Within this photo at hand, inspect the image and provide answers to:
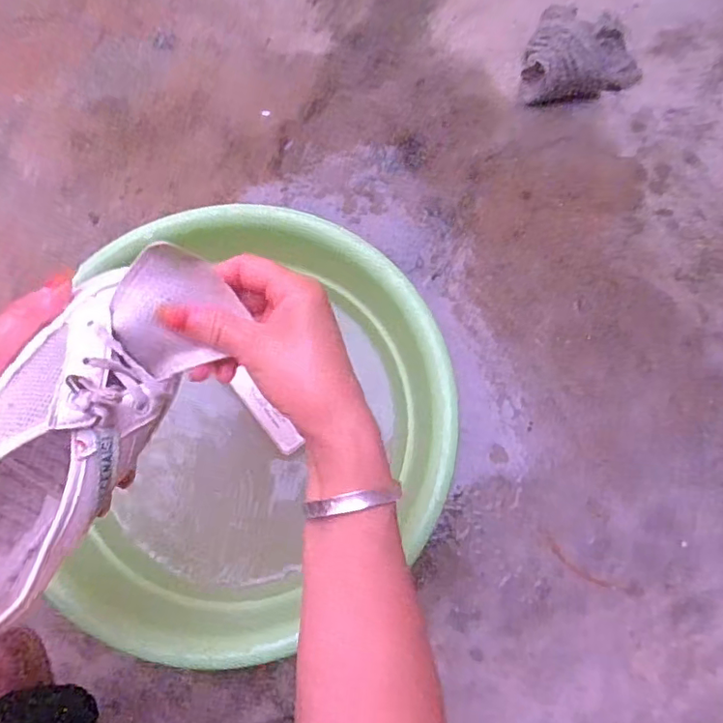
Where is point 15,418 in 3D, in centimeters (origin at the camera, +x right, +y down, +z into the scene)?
(-15.8, 2.6, 24.8)

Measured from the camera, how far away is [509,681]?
1.689ft

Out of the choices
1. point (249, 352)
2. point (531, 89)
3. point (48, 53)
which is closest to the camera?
point (249, 352)

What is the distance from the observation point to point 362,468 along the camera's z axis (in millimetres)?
272

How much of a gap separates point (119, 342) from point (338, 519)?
5.71 inches

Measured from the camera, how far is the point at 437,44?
27.85 inches

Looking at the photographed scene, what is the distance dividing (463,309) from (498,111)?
26.3 centimetres

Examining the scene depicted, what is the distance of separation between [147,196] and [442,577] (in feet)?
1.798

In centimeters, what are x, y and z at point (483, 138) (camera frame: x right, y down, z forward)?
(14.8, -26.9, 66.7)

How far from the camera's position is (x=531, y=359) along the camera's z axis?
1.954ft

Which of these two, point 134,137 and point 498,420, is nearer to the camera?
point 498,420

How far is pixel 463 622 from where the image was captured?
0.523 metres

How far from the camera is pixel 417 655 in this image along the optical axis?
0.265 meters

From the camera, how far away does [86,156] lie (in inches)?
26.95

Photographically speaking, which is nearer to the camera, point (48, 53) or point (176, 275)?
point (176, 275)

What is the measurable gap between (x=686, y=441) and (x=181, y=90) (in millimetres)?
726

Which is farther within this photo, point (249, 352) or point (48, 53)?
point (48, 53)

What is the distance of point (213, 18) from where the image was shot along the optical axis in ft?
2.427

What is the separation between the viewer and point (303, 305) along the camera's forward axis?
0.933 feet

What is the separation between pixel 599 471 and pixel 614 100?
458 millimetres

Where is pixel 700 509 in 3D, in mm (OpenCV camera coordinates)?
(339, 149, 553)

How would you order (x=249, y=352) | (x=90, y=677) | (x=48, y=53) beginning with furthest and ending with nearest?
(x=48, y=53) → (x=90, y=677) → (x=249, y=352)

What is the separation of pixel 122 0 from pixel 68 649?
812 mm
